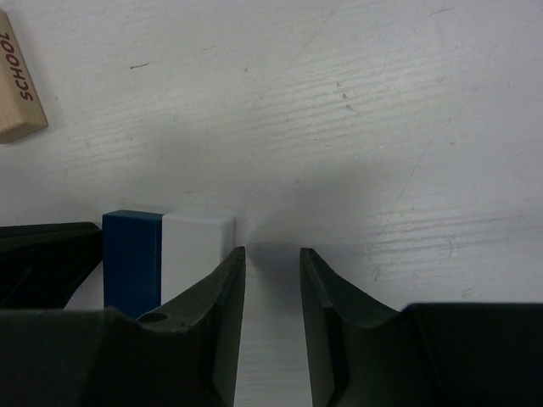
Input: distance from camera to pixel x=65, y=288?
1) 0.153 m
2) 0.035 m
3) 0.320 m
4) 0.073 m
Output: 1
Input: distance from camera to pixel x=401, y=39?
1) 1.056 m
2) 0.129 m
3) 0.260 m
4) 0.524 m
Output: 2
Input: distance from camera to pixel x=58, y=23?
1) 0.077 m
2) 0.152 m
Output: 2
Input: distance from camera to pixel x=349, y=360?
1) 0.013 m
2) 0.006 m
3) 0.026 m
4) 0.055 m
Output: 4
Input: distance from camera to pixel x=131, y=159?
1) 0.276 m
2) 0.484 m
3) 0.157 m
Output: 3
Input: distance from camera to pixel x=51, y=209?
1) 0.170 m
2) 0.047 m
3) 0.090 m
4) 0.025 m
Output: 1
